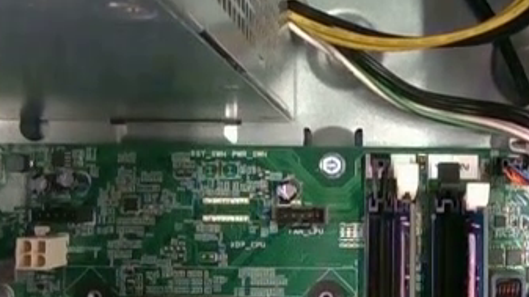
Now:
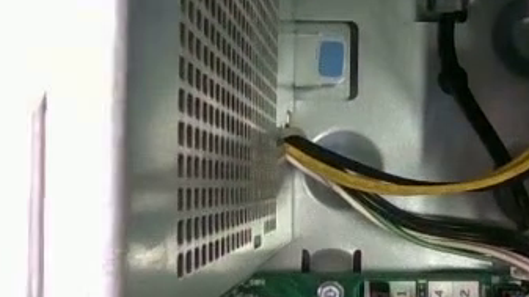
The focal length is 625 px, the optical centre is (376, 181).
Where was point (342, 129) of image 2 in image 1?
[344, 11]
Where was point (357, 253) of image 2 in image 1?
[358, 131]
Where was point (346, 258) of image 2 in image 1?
[347, 135]
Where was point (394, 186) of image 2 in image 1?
[394, 40]
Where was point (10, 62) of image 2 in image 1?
out of view
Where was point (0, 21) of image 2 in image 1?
out of view
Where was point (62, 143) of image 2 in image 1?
out of view
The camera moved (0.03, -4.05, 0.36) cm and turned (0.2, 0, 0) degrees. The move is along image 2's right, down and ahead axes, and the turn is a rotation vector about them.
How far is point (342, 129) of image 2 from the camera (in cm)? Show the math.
In image 1: (344, 11)
Lens distortion: small
With the camera's turn undone = (344, 11) rotated by (-0.2, 0, 0) degrees = (344, 13)
Shift in y = 13 - 129 = -116 px
Pixels from centre = 13 - 181 = -168 px
Depth = (focal length * move down - pixels from centre * move ahead) / shift = (625 * (-4.05) - (-168) * 0.36) / (-116) = (-2531.25 - (-60.48)) / (-116) = -2470.77 / (-116) = 21.3 cm
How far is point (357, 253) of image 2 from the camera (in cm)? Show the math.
In image 1: (358, 131)
Lens distortion: small
With the camera's turn undone = (358, 131) rotated by (-0.2, 0, 0) degrees = (358, 133)
Shift in y = 133 - 253 = -120 px
Pixels from centre = 133 - 181 = -48 px
Depth = (focal length * move down - pixels from centre * move ahead) / shift = (625 * (-4.05) - (-48) * 0.36) / (-120) = (-2531.25 - (-17.28)) / (-120) = -2513.97 / (-120) = 20.9 cm
